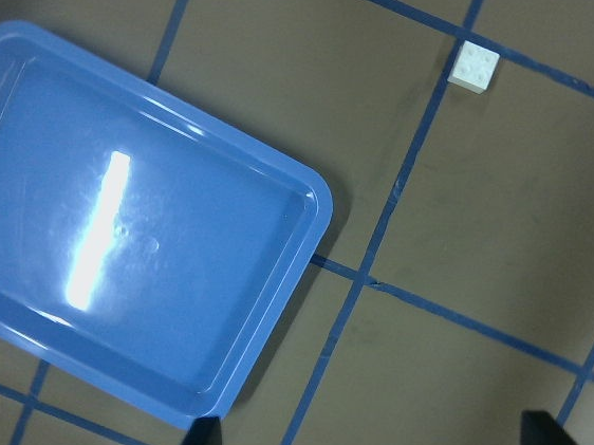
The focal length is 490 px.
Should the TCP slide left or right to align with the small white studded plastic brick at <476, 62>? right
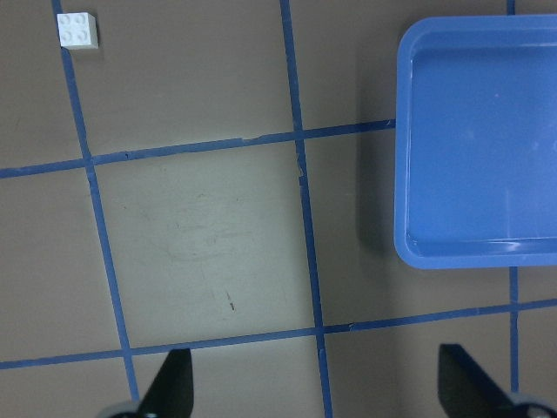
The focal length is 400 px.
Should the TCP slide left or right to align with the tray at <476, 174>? right
